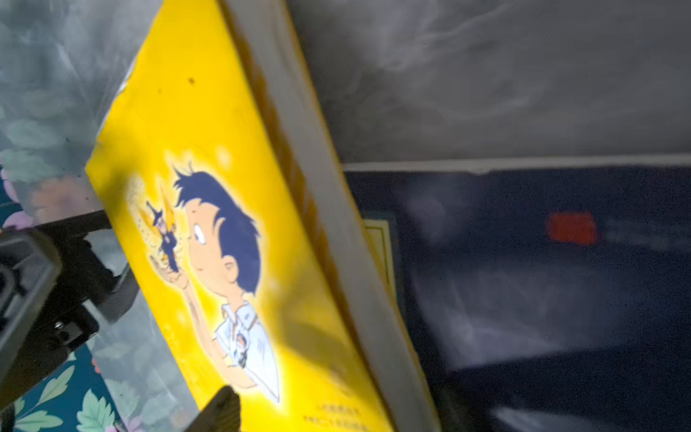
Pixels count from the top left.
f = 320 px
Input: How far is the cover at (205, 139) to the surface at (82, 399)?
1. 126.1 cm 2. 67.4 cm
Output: 2
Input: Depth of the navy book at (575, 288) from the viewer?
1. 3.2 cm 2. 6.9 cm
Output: 2
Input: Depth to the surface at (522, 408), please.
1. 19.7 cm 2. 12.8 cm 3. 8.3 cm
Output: 3
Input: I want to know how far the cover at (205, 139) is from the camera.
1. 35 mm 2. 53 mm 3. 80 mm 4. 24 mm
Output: 3
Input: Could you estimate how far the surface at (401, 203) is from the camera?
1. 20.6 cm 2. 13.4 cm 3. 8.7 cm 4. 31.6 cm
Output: 3
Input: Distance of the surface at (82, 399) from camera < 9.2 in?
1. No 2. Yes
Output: 1
